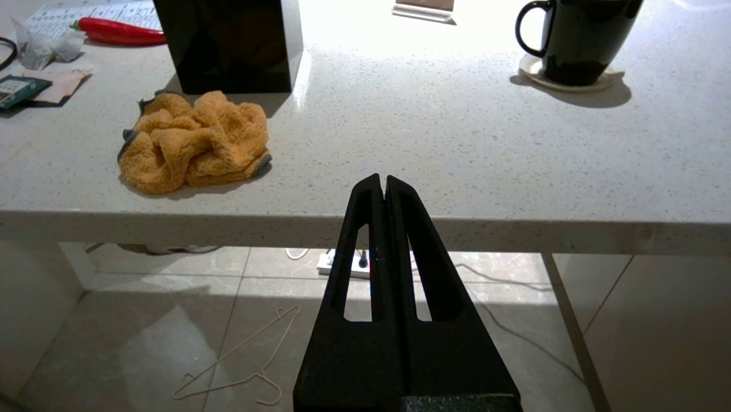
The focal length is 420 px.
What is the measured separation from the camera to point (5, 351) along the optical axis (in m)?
1.11

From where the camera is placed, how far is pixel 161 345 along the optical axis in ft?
4.10

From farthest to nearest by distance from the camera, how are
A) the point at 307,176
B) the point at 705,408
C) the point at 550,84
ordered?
the point at 705,408 > the point at 550,84 > the point at 307,176

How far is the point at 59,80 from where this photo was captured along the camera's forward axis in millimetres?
517

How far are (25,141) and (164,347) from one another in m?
0.99

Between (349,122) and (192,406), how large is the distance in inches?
40.72

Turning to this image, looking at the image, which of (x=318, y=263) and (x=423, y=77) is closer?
(x=423, y=77)

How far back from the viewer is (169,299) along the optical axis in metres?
1.37

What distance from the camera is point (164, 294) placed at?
1386mm

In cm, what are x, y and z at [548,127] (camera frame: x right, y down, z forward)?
(18.7, -8.0, 43.8)

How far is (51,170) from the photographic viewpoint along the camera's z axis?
1.268 feet

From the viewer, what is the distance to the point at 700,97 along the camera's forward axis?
477 mm

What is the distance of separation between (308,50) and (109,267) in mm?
1296

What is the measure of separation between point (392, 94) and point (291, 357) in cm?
95.7

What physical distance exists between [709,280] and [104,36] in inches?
44.13

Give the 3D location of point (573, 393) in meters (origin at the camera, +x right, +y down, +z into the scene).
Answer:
(0.573, 0.517, 1.166)

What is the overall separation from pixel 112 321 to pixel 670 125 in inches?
58.85

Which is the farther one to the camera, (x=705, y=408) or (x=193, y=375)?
(x=193, y=375)

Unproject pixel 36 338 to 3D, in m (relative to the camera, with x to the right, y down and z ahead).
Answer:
(-0.988, 0.396, 1.207)

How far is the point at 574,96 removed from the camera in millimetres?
487

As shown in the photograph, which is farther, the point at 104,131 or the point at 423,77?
the point at 423,77

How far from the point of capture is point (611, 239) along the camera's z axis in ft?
1.14

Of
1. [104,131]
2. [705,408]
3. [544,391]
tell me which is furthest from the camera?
[544,391]
